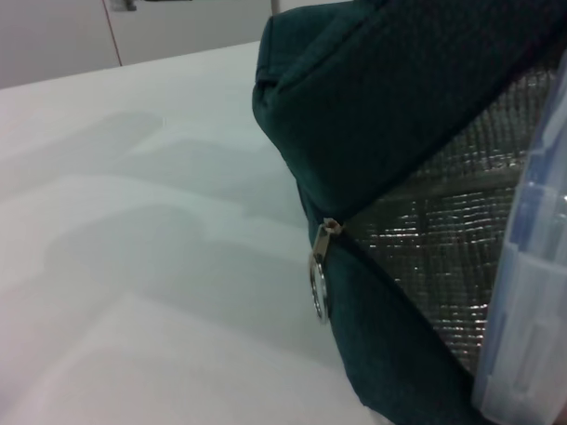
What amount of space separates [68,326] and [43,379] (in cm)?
3.5

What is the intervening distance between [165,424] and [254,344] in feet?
0.195

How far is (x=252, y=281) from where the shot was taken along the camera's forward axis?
336 millimetres

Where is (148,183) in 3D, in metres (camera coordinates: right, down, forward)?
(-0.102, -0.022, 0.429)

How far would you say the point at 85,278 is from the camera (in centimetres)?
34.4

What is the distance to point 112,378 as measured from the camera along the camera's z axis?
0.930 ft

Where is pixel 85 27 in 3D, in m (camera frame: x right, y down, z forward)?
(-0.412, -0.387, 1.195)

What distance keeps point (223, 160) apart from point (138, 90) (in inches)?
6.76

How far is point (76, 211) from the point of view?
40.2cm

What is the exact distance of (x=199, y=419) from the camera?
262mm

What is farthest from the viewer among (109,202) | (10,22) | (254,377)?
(10,22)

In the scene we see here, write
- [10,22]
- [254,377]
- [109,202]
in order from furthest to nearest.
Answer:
[10,22] → [109,202] → [254,377]

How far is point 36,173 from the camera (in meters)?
0.445

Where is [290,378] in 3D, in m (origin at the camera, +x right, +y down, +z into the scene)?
(0.003, 0.082, 0.278)

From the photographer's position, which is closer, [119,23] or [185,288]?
[185,288]

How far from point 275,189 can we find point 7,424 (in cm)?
22.6

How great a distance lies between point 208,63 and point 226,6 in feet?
2.006

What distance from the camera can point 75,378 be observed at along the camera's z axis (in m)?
0.284

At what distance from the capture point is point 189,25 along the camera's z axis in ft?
3.923

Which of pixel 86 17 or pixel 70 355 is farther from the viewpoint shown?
pixel 86 17

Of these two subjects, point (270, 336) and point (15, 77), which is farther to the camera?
point (15, 77)

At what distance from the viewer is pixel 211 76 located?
59.4cm

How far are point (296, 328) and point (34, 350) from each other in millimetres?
139
